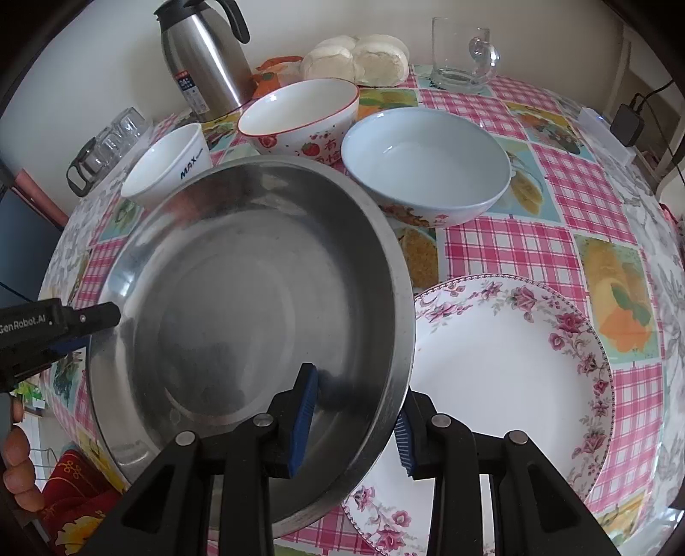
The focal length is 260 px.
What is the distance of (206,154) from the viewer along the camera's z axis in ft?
0.743

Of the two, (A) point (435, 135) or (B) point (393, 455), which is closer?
(B) point (393, 455)

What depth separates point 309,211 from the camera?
15.4 cm

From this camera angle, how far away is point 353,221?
129 mm

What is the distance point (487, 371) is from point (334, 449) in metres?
0.098

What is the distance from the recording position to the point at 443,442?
6.7cm

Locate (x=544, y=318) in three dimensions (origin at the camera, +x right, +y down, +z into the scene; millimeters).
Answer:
(124, 11, 132)

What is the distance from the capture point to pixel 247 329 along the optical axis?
0.500 ft

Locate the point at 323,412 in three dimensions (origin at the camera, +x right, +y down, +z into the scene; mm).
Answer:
(-12, 57, 125)

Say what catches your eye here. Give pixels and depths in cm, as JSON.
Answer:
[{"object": "pan", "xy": [252, 309], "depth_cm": 15.6}, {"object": "floral plate", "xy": [513, 377], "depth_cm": 13.4}]

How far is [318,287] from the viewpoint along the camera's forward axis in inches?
5.83

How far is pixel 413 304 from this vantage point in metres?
0.100

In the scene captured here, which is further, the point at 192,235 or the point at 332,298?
the point at 192,235

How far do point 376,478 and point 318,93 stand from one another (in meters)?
0.325

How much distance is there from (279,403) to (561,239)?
0.234 meters

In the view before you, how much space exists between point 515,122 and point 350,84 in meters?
0.211

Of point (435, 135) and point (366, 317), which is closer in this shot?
point (366, 317)

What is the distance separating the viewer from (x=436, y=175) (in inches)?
6.68
